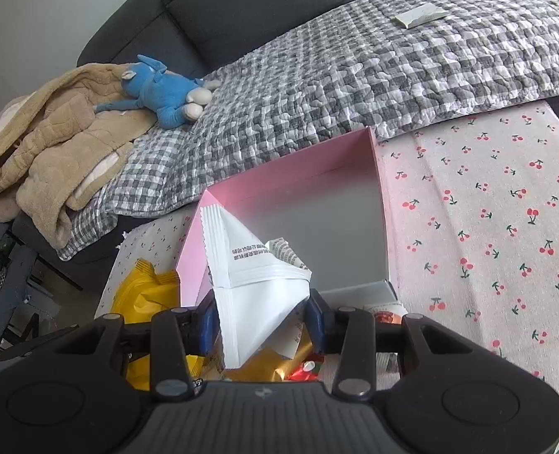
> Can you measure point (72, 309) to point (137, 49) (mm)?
1430 mm
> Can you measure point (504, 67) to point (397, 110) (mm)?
164 mm
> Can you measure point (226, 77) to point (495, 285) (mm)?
756 mm
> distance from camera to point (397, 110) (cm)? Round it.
34 cm
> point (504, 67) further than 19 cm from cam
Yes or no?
yes
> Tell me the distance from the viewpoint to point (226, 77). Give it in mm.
737 mm
